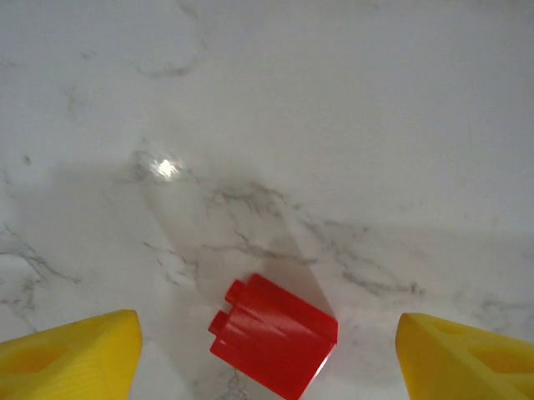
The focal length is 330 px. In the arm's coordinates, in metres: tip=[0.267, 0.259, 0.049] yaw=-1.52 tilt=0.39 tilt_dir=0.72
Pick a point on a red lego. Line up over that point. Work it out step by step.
Red lego: pixel (274, 335)
Where the gripper would land: (292, 282)
Offset right in the image ≈ -0.005 m
Offset up in the image ≈ -0.015 m
Image right, in the arm's axes = (cos(yaw), sin(yaw)) = (cos(-1.52), sin(-1.52)) = (0.051, -0.999)
Image up, in the arm's axes = (-sin(yaw), cos(yaw)) = (0.999, 0.051)
Move = offset right * image right + offset up * image up = -0.005 * (0.051, -0.999) + (-0.015) * (0.999, 0.051) = (-0.015, 0.004) m
New position = tip + move = (0.267, 0.259) + (-0.015, 0.004) = (0.252, 0.263) m
Length of the move = sqrt((-0.015)^2 + 0.004^2) = 0.016 m
Lined up already (within 0.02 m)? 0.016 < 0.02, so yes
